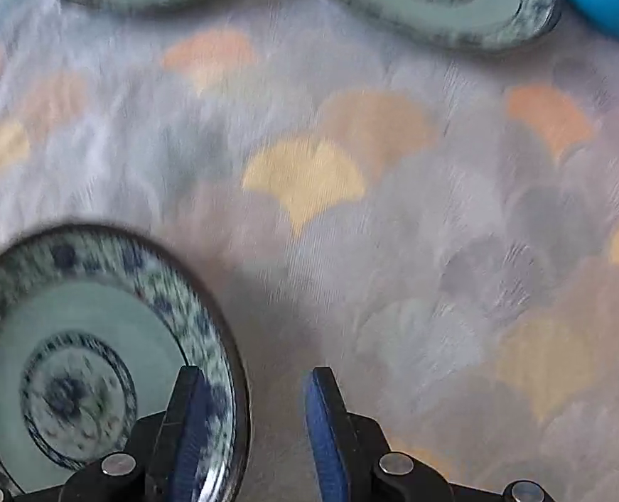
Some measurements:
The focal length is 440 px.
The photo places the round table at x=423, y=209 at a depth of 8 inches.
Along the camera's viewing axis, the point at x=393, y=261 is 8 inches out.
The scene depth at the point at x=9, y=117 is 9 inches.
Of the point at x=303, y=45 and the point at x=606, y=414, the camera is closer to the point at x=606, y=414.
From where the picture was taken, the point at x=116, y=443 is about 7 inches away.
From the viewpoint of this photo, the point at x=508, y=109 is 8 inches away.
Measured from the camera, the point at x=241, y=216 is 8 inches away.
